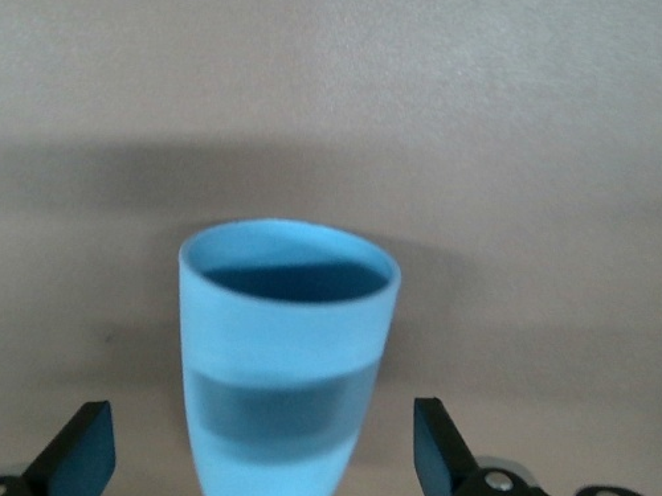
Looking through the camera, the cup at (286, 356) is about 157mm away.
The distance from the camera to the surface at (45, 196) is 203mm.
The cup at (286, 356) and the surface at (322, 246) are 59mm apart.
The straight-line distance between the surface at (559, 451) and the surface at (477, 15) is 187mm.
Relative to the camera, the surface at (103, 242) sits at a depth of 209mm.
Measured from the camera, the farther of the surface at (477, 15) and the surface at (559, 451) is the surface at (559, 451).
